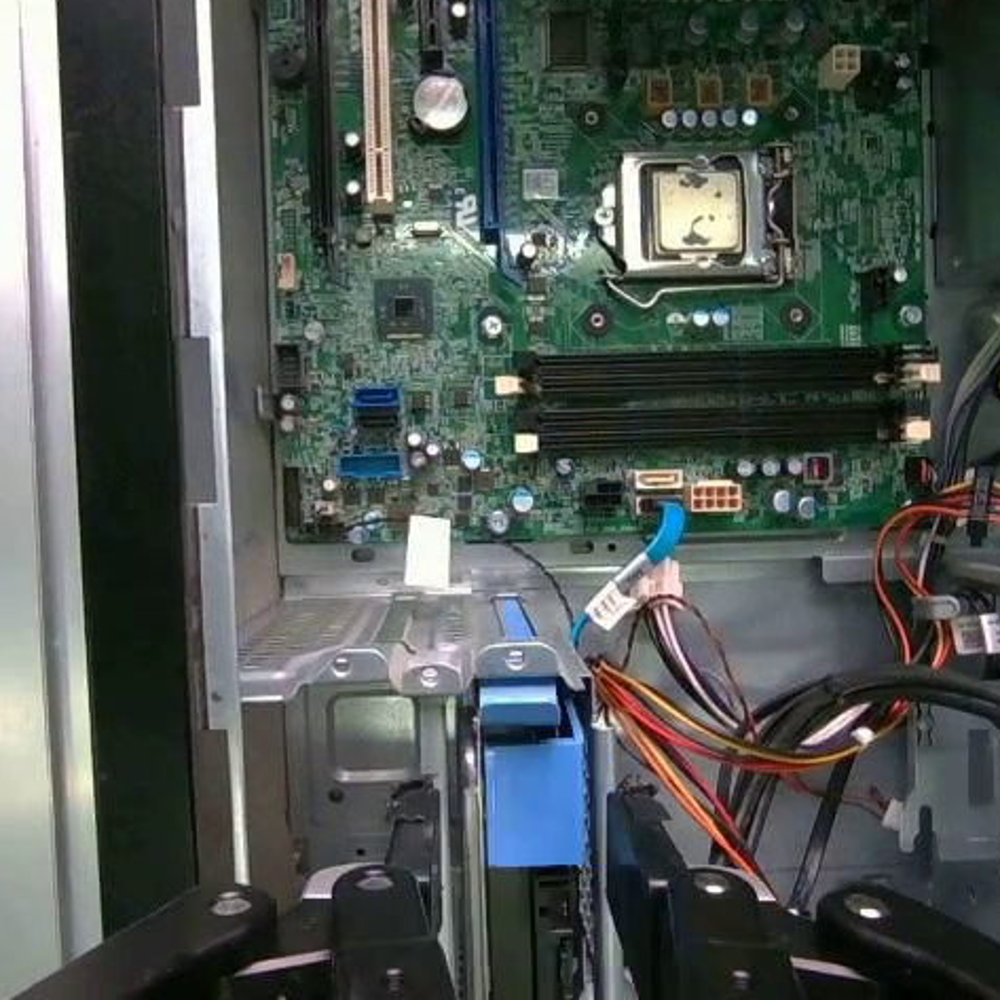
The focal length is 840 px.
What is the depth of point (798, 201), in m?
0.315
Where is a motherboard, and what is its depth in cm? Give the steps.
Position in the image: (595, 233)
Endpoints: (274, 265), (923, 253)
Span in pixels = sqrt((923 - 274)**2 + (265 - 253)**2) = 649 px
Actual span ~ 24.7 cm
Depth = focal length * actual span / span in pixels = 840 * 24.7 / 649 = 32.0 cm
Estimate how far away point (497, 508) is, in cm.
31.8
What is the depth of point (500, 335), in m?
0.316
